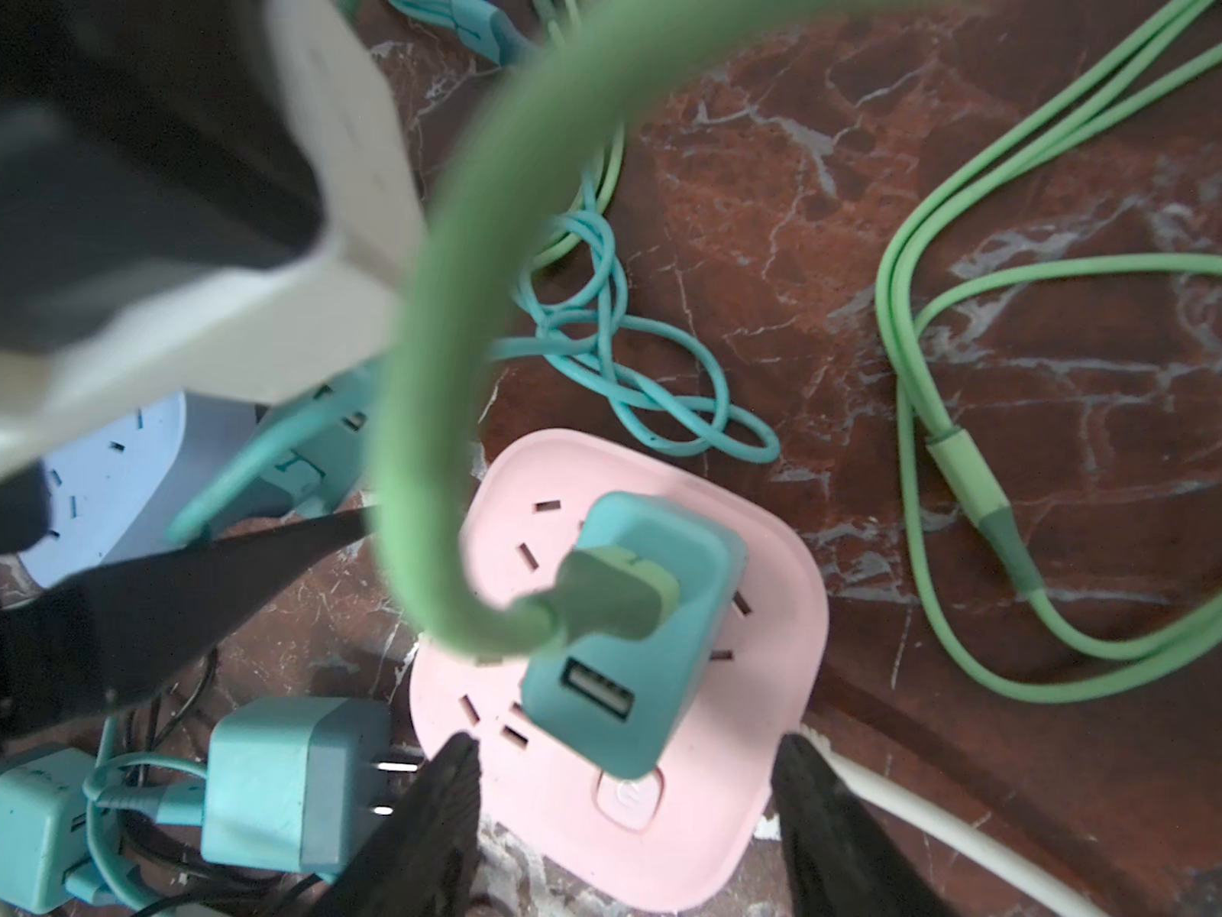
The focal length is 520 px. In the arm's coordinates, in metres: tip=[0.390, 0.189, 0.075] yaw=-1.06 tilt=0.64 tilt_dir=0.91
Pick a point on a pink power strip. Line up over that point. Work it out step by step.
Pink power strip: at (771, 605)
Where the gripper would land: (614, 755)
Gap right in the picture ≈ 0.029 m
Gap up in the picture ≈ 0.021 m
Picture right, in the arm's axes = (cos(yaw), sin(yaw)) = (cos(-1.06), sin(-1.06)) = (0.489, -0.872)
Picture up, in the arm's axes = (-sin(yaw), cos(yaw)) = (0.872, 0.489)
Move = gap right * picture right + gap up * picture up = 0.029 * (0.489, -0.872) + 0.021 * (0.872, 0.489) = (0.032, -0.015) m
Goal = tip + move = (0.390, 0.189) + (0.032, -0.015) = (0.422, 0.174) m
Length of the move = sqrt(0.032^2 + (-0.015)^2) = 0.035 m
Lined up to begin with (within 0.02 m)? 0.035 >= 0.02, so no
